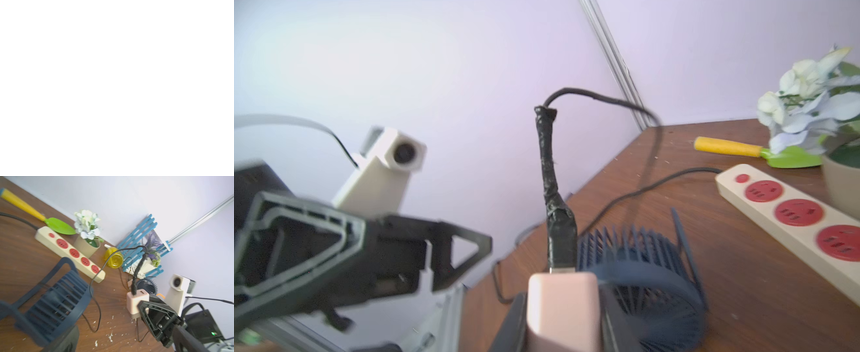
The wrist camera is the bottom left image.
### In this picture, how far from the camera is the strip @ (70, 252)?
approximately 37.5 cm

### In this picture, how far from the camera is the surface at (23, 289)?
approximately 25.3 cm

### In this picture, how far from the camera is the adapter @ (136, 304)?
approximately 19.2 cm

### In this picture, how far from the camera is the surface at (30, 339)?
approximately 20.9 cm

